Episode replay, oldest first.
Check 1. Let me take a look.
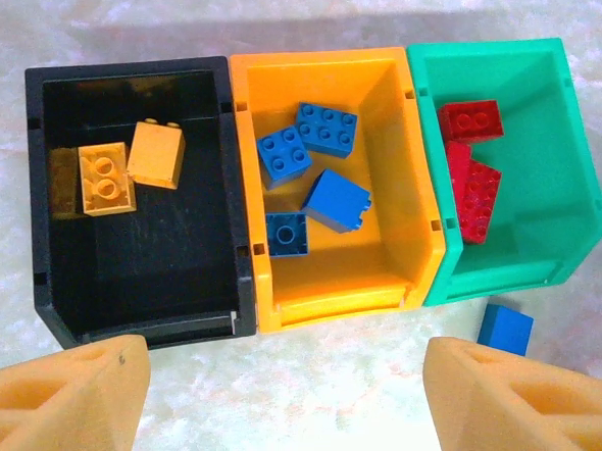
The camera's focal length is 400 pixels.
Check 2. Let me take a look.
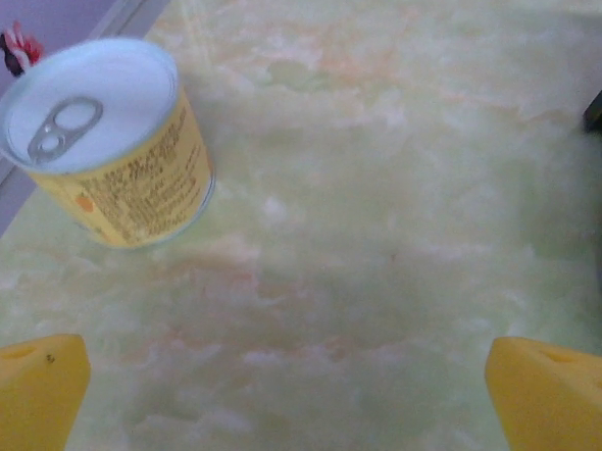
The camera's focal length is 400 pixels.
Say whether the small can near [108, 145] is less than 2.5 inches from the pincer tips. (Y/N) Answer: N
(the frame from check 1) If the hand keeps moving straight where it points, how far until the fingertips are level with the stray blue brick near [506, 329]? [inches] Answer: 6.4 inches
